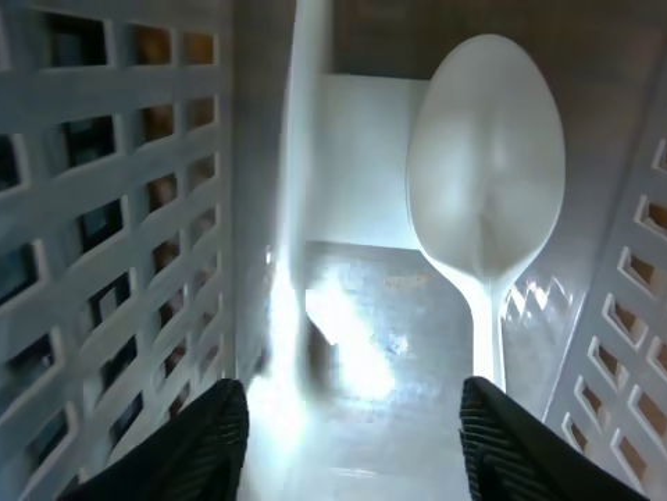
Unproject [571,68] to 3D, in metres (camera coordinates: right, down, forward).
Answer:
(0.060, -0.045, 0.110)

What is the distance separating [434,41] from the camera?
0.110 metres

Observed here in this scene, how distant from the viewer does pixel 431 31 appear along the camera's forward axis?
10.9cm

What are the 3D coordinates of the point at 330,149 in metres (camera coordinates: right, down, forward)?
(-0.001, -0.027, 0.123)

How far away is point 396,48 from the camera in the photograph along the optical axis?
112 mm

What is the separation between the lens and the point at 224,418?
0.081 m

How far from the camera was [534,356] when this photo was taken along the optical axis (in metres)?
0.143

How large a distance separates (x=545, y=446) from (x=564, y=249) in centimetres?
8.0

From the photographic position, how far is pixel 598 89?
11.1 cm

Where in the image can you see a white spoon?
(487, 146)

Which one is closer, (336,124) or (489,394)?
(489,394)

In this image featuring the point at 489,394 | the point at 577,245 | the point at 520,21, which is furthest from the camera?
the point at 577,245

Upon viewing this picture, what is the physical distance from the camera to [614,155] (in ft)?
0.382

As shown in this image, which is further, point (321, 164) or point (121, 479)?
point (321, 164)

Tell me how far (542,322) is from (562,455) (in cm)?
8.5

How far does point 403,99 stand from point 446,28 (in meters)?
0.019

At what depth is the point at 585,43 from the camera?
10.8cm

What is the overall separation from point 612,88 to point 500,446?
93 mm
